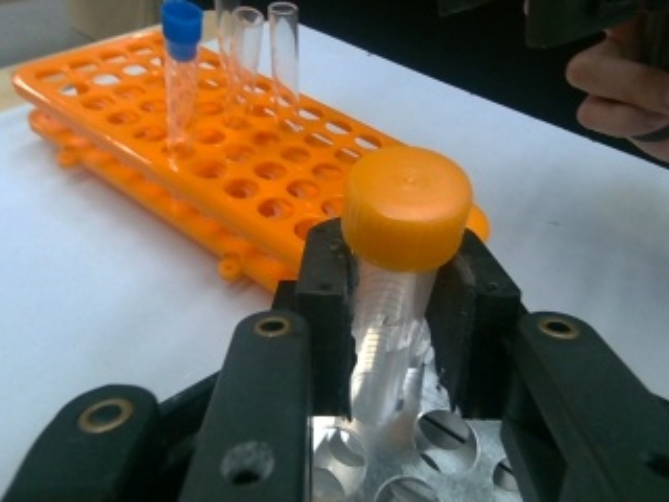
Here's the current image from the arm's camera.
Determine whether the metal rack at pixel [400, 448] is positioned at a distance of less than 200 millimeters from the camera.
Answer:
yes
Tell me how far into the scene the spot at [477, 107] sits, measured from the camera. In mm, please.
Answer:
443 millimeters.
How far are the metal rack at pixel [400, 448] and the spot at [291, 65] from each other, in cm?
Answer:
Best guess: 21.5 centimeters.
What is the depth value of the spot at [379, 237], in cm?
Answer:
It's roughly 7.9 centimeters from the lens.
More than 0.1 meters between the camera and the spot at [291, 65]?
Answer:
yes
